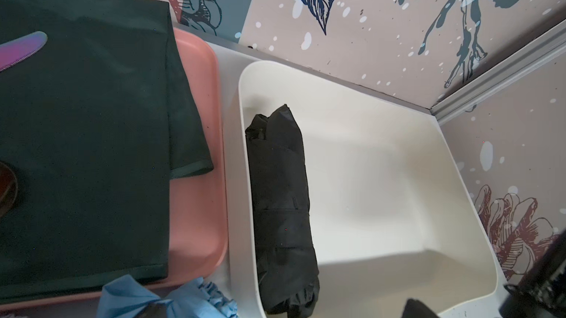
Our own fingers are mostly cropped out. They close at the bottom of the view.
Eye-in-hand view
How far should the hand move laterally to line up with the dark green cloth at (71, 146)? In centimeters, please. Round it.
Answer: left by 17 centimeters
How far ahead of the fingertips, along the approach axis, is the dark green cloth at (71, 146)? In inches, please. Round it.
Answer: 5 inches
